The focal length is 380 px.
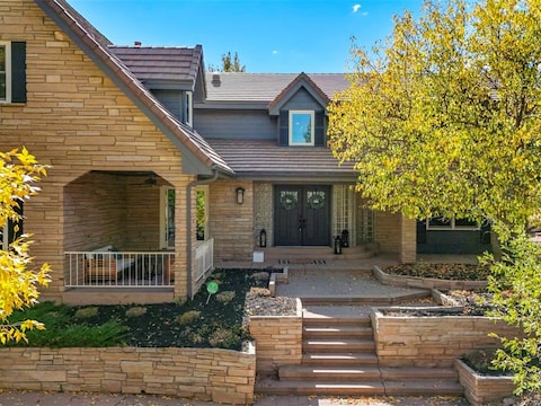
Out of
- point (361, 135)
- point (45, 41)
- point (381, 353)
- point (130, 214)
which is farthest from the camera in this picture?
point (130, 214)

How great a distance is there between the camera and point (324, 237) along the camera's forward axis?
14.6 m

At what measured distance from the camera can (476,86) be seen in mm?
8649

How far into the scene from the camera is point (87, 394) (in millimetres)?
6448

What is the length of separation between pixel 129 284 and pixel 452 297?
7.76 meters

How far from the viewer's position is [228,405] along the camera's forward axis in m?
6.24

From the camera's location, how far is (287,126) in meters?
14.7

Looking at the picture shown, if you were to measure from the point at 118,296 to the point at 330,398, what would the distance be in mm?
5222

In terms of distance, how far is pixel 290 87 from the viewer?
46.7ft

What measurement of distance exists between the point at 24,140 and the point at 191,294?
4.96 metres

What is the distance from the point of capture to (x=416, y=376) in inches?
268

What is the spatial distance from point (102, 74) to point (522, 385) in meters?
9.19

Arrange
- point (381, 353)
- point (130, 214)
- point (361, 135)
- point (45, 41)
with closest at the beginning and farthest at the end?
point (381, 353), point (45, 41), point (361, 135), point (130, 214)

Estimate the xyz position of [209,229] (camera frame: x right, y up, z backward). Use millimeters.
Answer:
(-2097, -912, -13327)

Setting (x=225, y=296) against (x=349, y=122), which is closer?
(x=225, y=296)

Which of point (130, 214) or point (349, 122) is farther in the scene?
point (130, 214)

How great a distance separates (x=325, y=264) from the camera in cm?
1296

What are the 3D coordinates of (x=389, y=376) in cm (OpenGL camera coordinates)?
(214, -311, -680)

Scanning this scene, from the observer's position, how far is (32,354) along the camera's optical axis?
6.59m

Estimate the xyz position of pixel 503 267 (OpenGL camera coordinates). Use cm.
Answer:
(350, -97, -560)

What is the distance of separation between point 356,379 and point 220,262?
23.8 feet

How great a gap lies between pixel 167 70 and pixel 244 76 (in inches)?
336

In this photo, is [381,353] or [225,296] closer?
[381,353]
